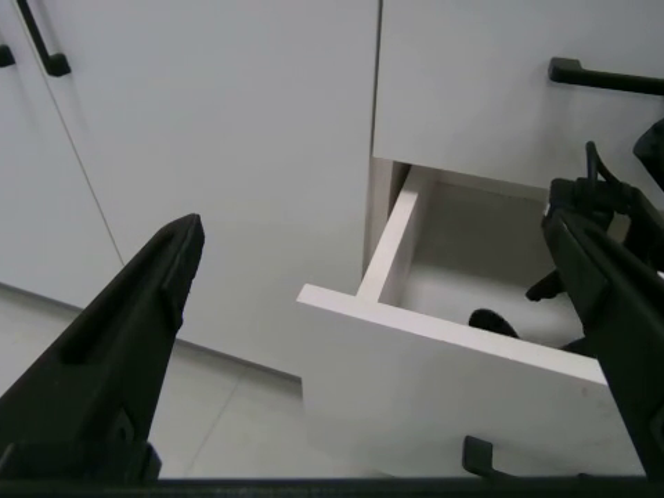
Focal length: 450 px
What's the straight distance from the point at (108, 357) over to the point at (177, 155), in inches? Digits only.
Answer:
18.9
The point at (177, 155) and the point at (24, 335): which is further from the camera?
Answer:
point at (24, 335)
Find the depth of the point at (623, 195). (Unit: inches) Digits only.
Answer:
13.2
